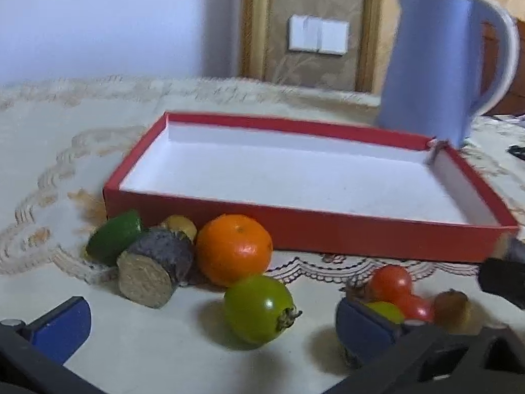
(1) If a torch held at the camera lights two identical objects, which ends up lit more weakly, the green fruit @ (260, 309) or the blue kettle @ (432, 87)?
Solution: the blue kettle
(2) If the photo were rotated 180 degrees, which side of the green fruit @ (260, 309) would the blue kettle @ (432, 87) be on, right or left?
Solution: left
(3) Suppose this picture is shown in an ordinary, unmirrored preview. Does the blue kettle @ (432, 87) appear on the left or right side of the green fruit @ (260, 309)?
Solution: right
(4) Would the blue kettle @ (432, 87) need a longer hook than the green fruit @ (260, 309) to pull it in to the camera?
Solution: yes
